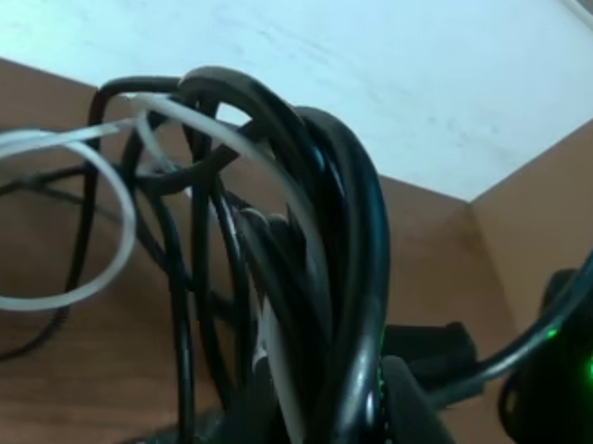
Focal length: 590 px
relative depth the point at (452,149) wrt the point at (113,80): 28.5cm
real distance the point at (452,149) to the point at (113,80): 51.1cm
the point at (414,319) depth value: 77.2cm
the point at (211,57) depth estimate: 60.8cm
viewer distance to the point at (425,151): 87.0cm
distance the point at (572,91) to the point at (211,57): 54.0cm
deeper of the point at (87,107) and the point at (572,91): the point at (572,91)
